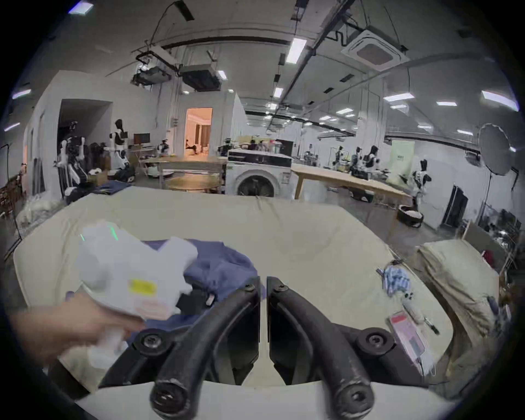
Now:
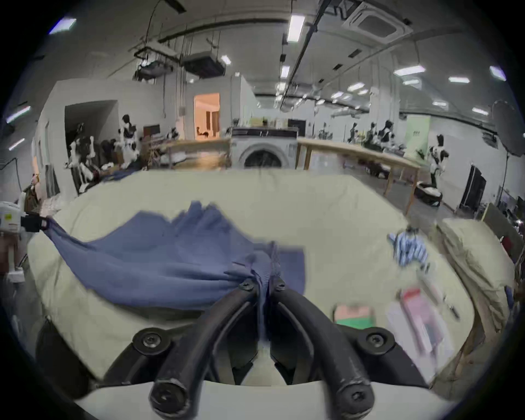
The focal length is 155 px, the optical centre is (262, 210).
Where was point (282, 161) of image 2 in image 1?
[275, 187]
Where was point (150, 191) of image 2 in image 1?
[149, 215]
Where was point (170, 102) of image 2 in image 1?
[163, 111]
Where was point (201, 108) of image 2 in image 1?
[192, 121]
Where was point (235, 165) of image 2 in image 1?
[229, 189]
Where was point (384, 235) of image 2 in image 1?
[374, 269]
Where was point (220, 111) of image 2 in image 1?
[211, 127]
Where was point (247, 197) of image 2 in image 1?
[252, 232]
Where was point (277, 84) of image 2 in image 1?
[268, 104]
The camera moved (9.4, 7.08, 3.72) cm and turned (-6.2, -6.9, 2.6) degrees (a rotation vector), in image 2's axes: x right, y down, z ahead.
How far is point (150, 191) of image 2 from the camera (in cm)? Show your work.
Match in image 1: (149, 215)
Lens distortion: too large to triangulate
Depth ≈ 63.8 cm
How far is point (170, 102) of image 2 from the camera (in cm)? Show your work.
Match in image 1: (163, 111)
Lens distortion: too large to triangulate
Depth ≈ 426.6 cm
